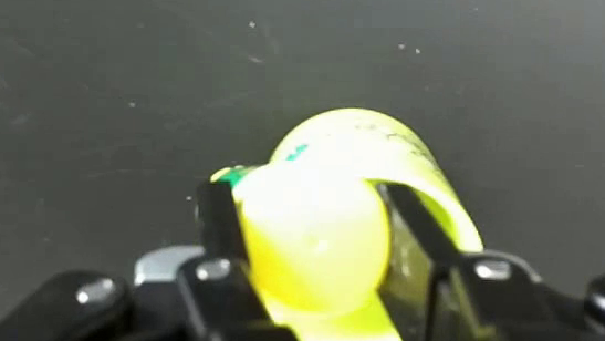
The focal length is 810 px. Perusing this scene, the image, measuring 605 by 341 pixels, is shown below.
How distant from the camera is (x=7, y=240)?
1.389 ft

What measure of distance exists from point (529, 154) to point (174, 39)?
179mm

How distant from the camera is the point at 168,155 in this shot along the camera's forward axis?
0.41 meters

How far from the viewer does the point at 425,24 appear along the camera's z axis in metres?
0.39

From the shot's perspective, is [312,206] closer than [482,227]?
Yes

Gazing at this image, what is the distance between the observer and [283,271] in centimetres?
15.9

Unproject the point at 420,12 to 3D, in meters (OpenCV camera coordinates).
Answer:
(0.053, -0.073, 0.388)

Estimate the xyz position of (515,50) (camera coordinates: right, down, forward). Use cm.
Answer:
(9.6, -5.6, 39.5)

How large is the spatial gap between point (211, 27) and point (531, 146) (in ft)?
0.53

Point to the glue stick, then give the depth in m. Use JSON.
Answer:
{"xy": [314, 243], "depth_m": 0.159}

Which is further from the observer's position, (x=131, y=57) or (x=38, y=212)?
(x=38, y=212)

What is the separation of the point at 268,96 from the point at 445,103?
0.274ft

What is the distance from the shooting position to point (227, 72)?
1.298 ft

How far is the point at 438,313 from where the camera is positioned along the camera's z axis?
0.14m

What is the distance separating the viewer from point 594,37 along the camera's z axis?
394 millimetres

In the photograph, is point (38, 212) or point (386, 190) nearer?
point (386, 190)

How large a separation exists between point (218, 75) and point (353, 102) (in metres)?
0.07

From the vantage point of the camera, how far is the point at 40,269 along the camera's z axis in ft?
1.41

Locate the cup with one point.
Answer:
(408, 158)
